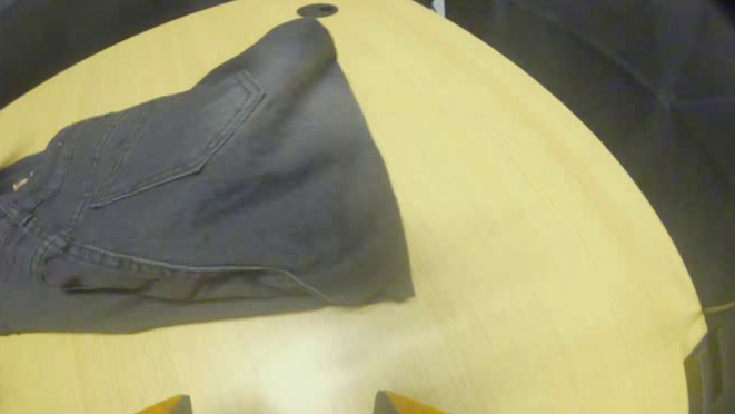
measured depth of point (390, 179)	0.250 m.
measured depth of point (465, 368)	0.178 m.
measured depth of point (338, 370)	0.175 m.
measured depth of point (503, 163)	0.264 m.
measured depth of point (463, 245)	0.222 m.
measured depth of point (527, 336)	0.189 m.
